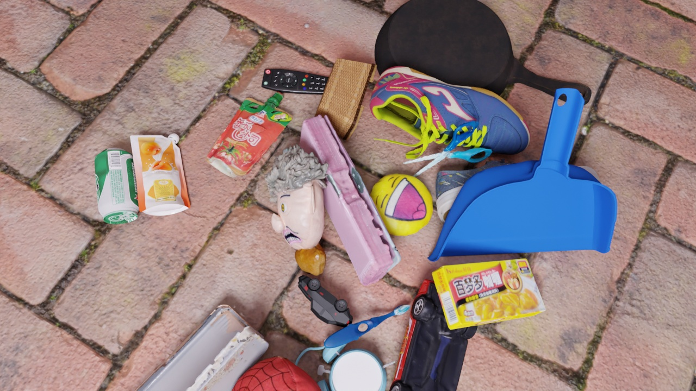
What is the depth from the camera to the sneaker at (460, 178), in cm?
71.0
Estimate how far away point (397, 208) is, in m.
0.690
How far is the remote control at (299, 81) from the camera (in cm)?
79.0
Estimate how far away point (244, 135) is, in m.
0.725
